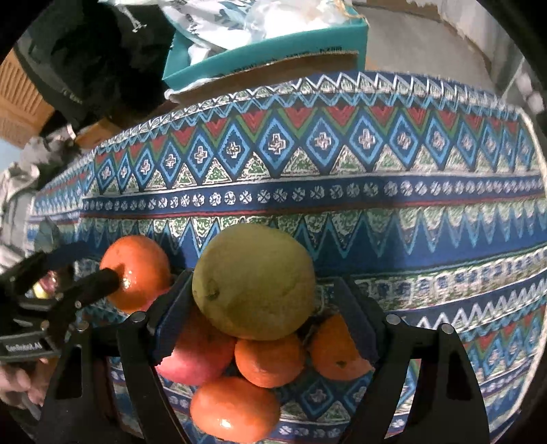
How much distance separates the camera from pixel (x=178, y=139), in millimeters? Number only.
182
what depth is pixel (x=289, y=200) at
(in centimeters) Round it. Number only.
16
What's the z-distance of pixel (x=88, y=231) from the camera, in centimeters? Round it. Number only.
19
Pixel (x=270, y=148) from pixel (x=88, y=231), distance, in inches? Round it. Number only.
9
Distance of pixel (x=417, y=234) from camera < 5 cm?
no
